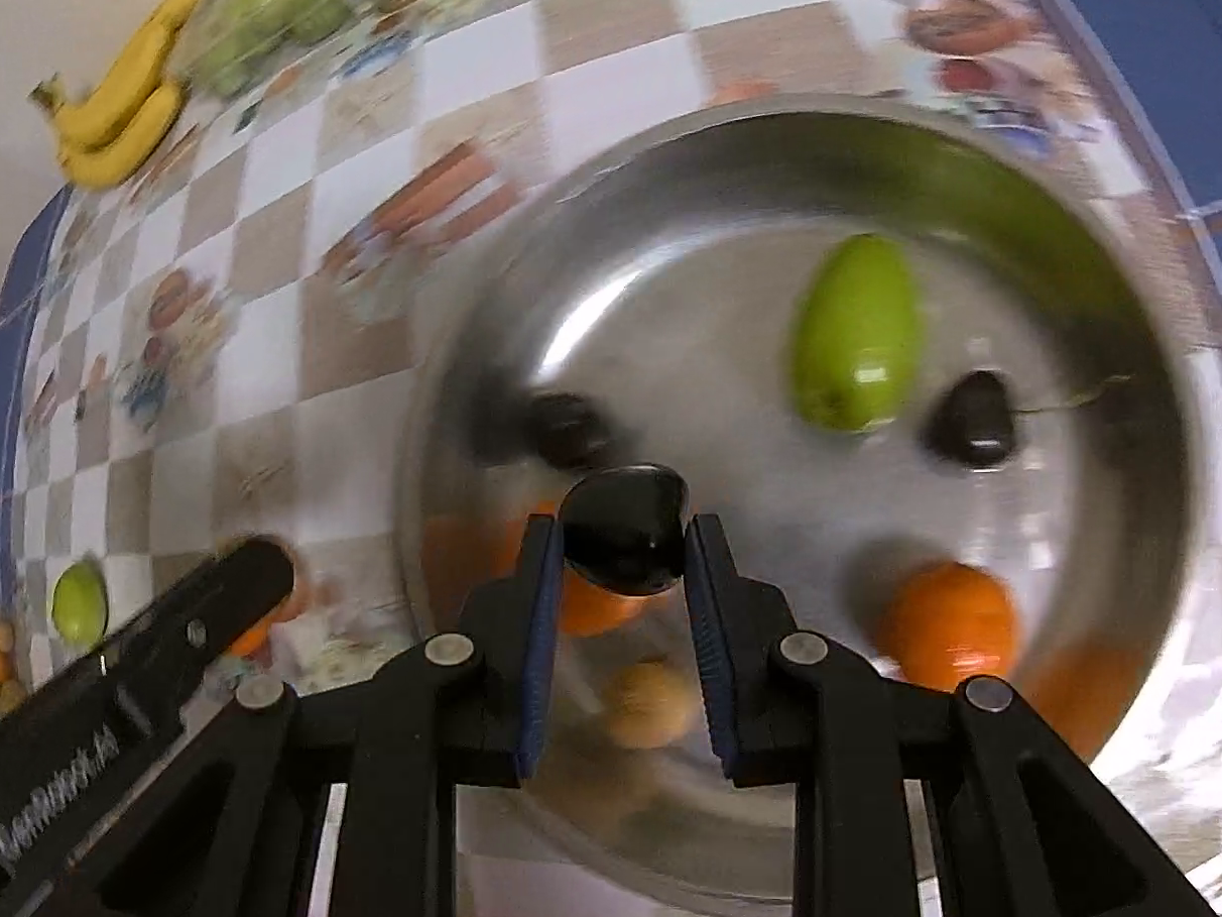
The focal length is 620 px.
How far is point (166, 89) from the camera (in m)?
0.372
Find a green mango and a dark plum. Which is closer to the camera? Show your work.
Green mango: at (859, 333), depth ≈ 14.7 cm
Dark plum: at (627, 527), depth ≈ 11.9 cm
Compare the depths: 11.9 < 14.7
Closer to the camera: dark plum
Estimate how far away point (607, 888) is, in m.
0.152
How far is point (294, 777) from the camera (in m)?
0.061
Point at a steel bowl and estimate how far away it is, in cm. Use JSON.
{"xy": [721, 156], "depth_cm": 18.7}
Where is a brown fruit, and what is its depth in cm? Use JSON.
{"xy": [647, 703], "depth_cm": 15.2}
